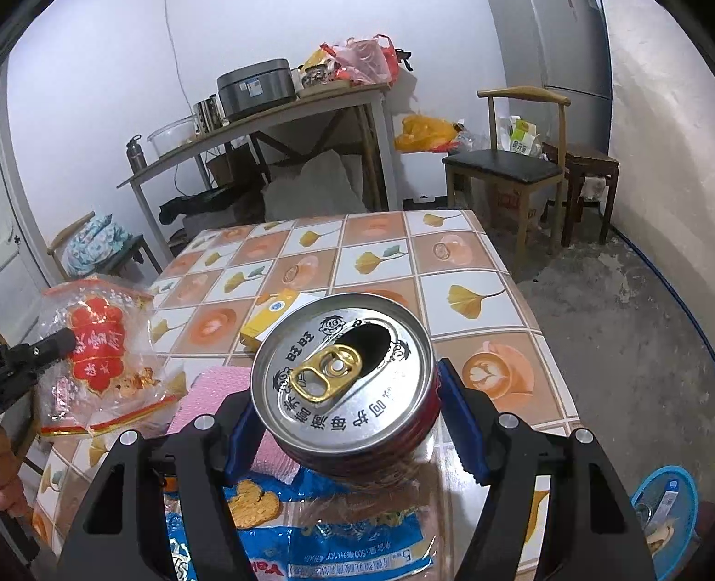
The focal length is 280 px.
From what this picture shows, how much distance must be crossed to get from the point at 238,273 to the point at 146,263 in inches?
54.12

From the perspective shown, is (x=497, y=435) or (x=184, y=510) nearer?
(x=184, y=510)

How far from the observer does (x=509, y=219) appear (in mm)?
1232

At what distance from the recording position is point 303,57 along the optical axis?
4.924 ft

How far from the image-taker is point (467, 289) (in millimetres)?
278

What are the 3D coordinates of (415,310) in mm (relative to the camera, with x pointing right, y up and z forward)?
(56, -19, 271)

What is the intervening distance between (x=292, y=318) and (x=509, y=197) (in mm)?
1384

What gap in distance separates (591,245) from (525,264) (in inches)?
18.62

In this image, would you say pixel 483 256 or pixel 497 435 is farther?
pixel 483 256

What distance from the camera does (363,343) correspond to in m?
0.087

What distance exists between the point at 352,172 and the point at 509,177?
0.836m

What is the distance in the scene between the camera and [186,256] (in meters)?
0.529

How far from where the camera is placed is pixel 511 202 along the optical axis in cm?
117.9

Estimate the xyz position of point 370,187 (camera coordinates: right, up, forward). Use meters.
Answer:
(0.072, 0.563, 1.479)

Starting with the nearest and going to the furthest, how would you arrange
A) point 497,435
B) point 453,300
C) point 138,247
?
point 497,435 < point 453,300 < point 138,247

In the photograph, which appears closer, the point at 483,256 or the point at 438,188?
the point at 483,256

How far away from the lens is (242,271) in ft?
1.358

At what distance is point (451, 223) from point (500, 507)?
0.401m

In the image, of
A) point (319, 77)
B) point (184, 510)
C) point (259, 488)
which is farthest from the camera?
point (319, 77)

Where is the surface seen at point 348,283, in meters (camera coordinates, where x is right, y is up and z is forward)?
(-0.011, 0.009, 0.332)

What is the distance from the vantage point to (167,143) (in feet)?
2.989

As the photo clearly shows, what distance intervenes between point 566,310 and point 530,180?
1.501 feet

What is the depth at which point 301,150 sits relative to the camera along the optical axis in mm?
1681
